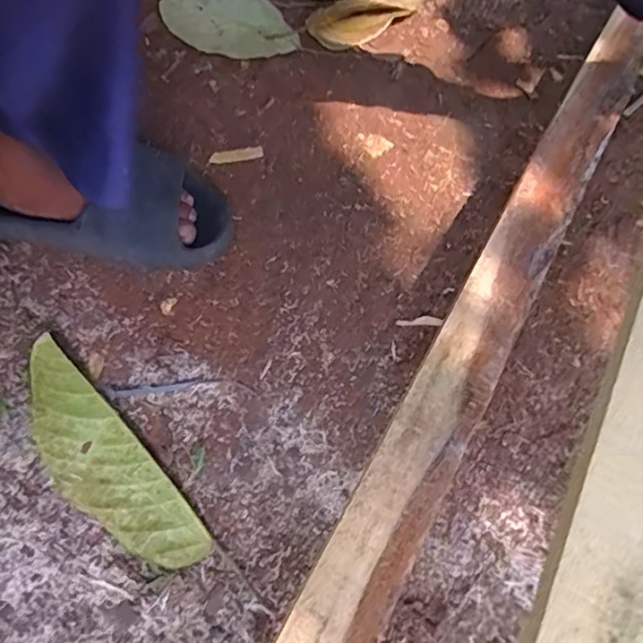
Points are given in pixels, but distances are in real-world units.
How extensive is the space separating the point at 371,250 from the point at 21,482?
1.293 ft

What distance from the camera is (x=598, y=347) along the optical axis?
56.8 cm

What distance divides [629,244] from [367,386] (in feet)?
1.069

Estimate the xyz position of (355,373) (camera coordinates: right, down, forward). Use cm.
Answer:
(3.2, 5.0, 54.7)

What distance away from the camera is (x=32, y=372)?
521 millimetres

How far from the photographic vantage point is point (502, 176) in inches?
24.78

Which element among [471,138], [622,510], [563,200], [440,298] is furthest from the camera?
[471,138]

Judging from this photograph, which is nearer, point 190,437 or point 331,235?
point 190,437

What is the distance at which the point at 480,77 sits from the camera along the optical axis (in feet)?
2.261

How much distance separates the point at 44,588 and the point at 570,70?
31.58 inches

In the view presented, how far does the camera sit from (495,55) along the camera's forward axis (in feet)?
2.331

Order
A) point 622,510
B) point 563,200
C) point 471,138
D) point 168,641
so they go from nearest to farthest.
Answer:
point 622,510
point 168,641
point 563,200
point 471,138

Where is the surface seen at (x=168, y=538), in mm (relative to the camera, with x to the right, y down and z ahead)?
(-129, 183, 480)

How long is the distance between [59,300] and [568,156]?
51.3 cm

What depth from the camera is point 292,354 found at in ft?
1.806

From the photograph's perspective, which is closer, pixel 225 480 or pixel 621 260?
pixel 225 480

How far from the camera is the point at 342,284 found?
0.583 meters

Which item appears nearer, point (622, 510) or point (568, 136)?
point (622, 510)

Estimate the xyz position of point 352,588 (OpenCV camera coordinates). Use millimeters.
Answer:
(20, 176, 375)

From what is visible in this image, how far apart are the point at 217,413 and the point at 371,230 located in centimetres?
24.6

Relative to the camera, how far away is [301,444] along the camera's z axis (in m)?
0.520

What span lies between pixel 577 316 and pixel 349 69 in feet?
1.269

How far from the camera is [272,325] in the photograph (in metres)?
0.562
